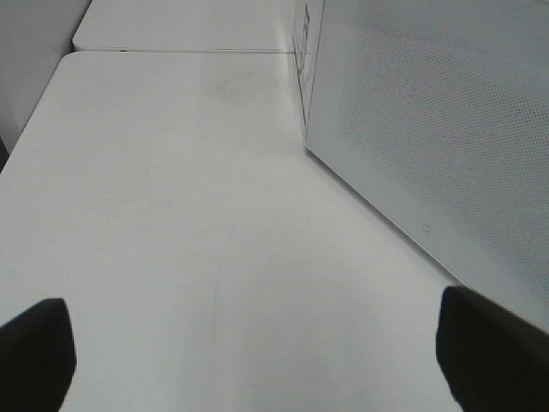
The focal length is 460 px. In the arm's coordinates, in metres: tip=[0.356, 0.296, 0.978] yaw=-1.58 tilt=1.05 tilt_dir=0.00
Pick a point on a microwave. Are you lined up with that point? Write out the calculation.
Microwave: pixel (424, 93)
Going straight down, the gripper lands: below the picture
Gap right in the picture ≈ 0.138 m
Gap up in the picture ≈ 0.242 m
Picture right, in the arm's axes = (cos(yaw), sin(yaw)) = (cos(-1.58), sin(-1.58)) = (-0.009, -1.000)
Picture up, in the arm's axes = (-sin(yaw), cos(yaw)) = (1.000, -0.009)
Move = gap right × picture right + gap up × picture up = 0.138 × (-0.009, -1.000) + 0.242 × (1.000, -0.009) = (0.241, -0.140) m
Target = tip + move = (0.356, 0.296) + (0.241, -0.140) = (0.597, 0.156) m
Length of the move = √(0.241² + (-0.140)²) = 0.279 m
Lined up (within 0.02 m)? 0.279 ≥ 0.02, so no
